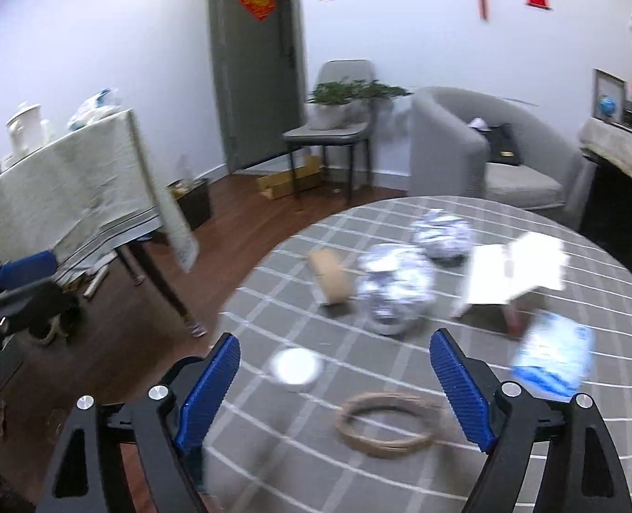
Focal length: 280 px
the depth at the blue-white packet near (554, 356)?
Around 131 millimetres

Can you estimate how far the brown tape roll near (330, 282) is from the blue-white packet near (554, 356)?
Around 175 millimetres

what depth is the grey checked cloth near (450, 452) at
Around 118 millimetres

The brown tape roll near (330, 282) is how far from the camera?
Around 210 millimetres

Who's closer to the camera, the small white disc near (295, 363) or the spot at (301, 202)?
The small white disc near (295, 363)

